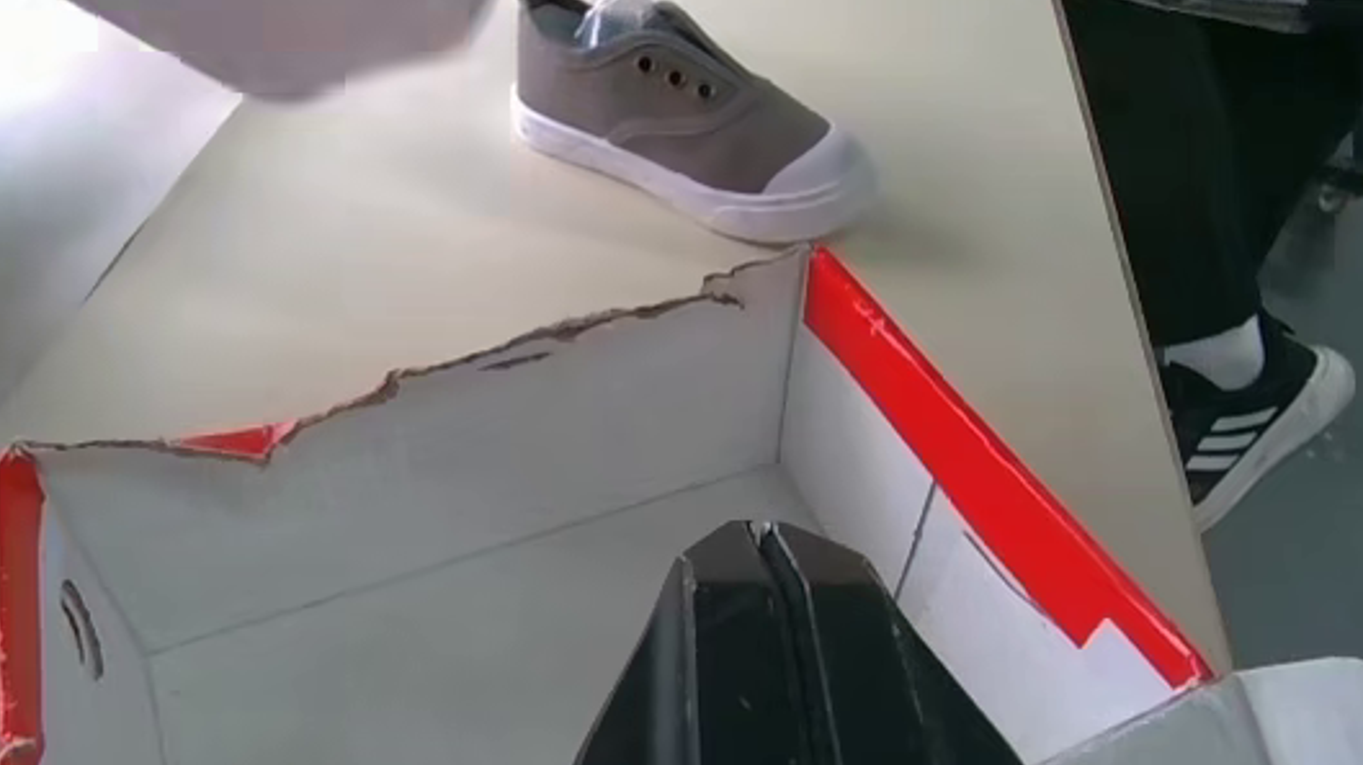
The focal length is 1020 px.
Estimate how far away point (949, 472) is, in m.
0.22
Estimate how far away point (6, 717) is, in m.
0.16
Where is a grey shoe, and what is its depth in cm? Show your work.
Pixel: (655, 106)
Edge pixels: (519, 38), (872, 197)
Apparent size = √((872 - 519)² + (197 - 38)²) = 387 px
Real size ≈ 15.0 cm
Distance = focal length · real size / apparent size = 1020 · 15.0 / 387 = 39.5 cm
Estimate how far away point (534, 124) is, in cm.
41.1
